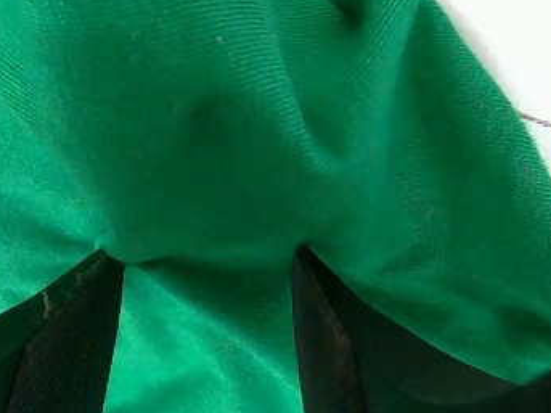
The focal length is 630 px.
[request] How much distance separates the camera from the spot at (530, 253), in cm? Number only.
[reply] 12.2
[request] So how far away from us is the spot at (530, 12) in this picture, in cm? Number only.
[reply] 10.8
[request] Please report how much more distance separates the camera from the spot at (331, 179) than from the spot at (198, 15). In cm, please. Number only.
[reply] 2.3
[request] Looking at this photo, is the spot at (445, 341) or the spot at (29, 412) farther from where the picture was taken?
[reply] spot at (445, 341)
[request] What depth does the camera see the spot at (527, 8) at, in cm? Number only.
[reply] 10.7
